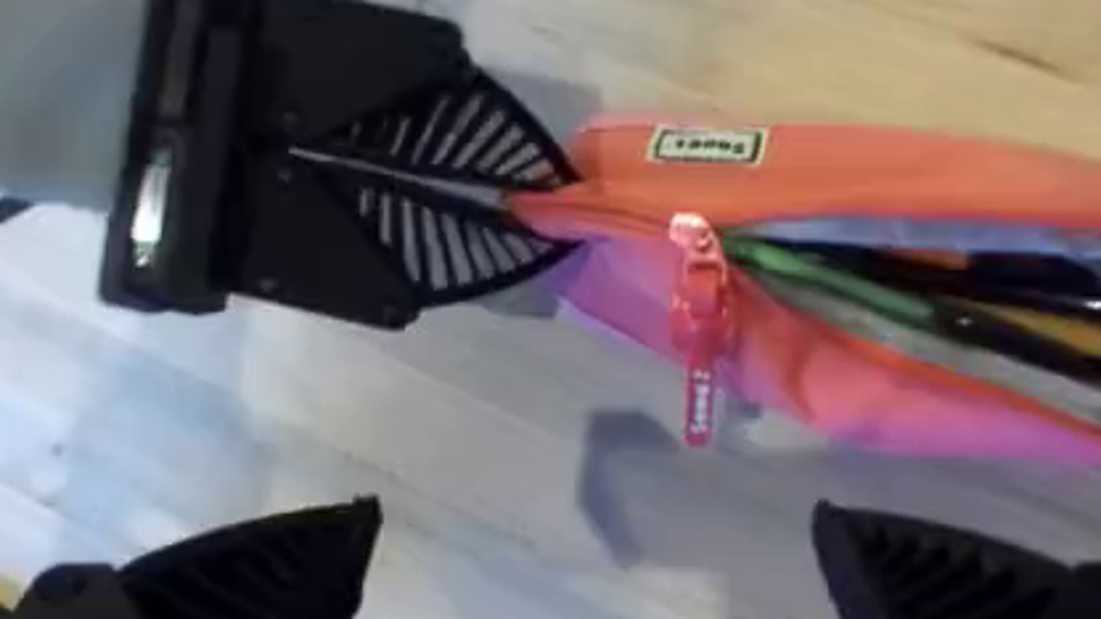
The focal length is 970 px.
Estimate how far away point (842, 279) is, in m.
0.288
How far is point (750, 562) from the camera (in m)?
0.366
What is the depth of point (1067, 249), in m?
0.257
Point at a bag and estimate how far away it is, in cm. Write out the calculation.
Pixel: (964, 294)
Endpoints: (910, 453), (929, 134)
Span in the image = √((929 - 910)² + (453 - 134)²) = 320 px
Actual span ≈ 9.8 cm
Depth = focal length · actual span / span in the image = 970 · 9.8 / 320 = 29.7 cm
